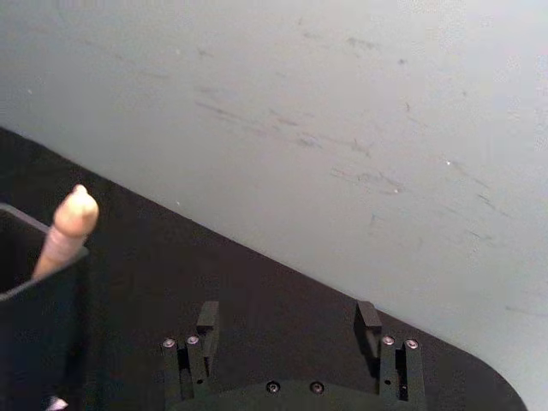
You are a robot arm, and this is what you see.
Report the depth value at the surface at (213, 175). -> 457 mm.
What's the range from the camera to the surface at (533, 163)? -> 341 mm.
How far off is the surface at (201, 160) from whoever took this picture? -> 456 mm.
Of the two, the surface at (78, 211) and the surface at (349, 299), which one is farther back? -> The surface at (349, 299).
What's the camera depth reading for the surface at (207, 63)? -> 411 mm.
